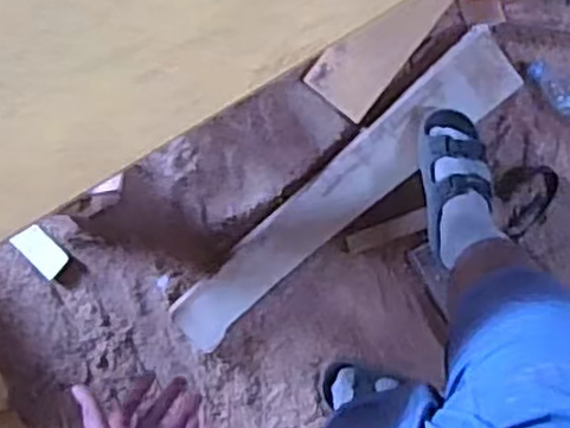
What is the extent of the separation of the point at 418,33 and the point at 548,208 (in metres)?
0.399

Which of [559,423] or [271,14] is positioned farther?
[271,14]

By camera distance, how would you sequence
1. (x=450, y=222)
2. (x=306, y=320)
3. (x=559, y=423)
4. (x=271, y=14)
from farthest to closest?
1. (x=306, y=320)
2. (x=450, y=222)
3. (x=271, y=14)
4. (x=559, y=423)

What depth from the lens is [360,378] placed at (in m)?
1.474

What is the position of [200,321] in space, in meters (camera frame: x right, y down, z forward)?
(-0.155, 0.199, 1.471)

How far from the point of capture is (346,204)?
56.71 inches

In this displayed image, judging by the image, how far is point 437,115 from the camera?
1.402 meters

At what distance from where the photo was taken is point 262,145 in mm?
1440

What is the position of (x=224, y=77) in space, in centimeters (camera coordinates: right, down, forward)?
(-5.5, -12.4, 72.7)

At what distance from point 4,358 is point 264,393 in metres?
0.488

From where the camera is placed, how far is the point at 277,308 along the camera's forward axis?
1.466 m

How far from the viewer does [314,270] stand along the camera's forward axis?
1.465 metres

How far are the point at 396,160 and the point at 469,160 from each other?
14.0cm

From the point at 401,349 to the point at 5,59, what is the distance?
96.0 cm

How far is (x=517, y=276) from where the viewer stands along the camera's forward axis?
0.950 metres

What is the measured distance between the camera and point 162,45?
72.5 centimetres

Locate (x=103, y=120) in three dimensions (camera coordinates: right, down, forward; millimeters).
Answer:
(-164, -85, 727)

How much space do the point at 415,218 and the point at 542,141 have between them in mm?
275

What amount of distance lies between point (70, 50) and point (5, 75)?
6.5 centimetres

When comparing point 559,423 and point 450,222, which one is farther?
point 450,222

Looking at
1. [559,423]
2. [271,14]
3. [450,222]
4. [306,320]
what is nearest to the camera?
[559,423]

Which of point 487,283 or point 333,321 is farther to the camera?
point 333,321

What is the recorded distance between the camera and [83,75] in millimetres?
726
